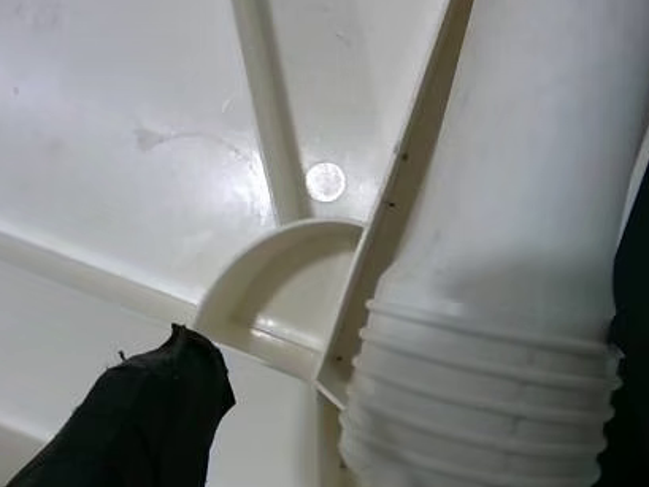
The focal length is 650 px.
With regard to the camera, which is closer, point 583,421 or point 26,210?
point 583,421

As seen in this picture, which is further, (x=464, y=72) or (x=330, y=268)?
(x=330, y=268)

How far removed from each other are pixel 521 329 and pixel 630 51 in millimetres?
53

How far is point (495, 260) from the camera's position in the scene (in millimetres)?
109

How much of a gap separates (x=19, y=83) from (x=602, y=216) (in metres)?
0.150

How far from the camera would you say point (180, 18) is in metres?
0.168

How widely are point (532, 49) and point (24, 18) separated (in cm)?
13.3

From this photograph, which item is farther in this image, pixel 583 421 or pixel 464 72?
pixel 464 72

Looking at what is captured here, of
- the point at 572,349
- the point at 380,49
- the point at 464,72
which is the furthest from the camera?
the point at 380,49

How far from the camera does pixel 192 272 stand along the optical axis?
6.82 inches

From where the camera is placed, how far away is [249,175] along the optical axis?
0.168 m

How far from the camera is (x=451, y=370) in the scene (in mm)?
106

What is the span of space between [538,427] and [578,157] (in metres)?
0.046

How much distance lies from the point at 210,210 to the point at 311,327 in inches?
1.61

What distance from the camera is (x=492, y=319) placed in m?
0.106

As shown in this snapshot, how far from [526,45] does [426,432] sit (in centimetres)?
7.1

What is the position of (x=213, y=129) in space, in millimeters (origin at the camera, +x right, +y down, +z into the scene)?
(-28, -29, 169)

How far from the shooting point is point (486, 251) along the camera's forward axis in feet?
0.363

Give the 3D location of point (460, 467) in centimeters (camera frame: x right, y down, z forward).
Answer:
(2.3, 3.8, 10.5)

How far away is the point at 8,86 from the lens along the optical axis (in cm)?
17.9

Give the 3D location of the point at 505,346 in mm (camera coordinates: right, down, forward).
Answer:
(30, 17, 104)

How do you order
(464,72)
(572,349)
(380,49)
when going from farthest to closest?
(380,49) → (464,72) → (572,349)

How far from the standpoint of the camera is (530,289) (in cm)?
10.6
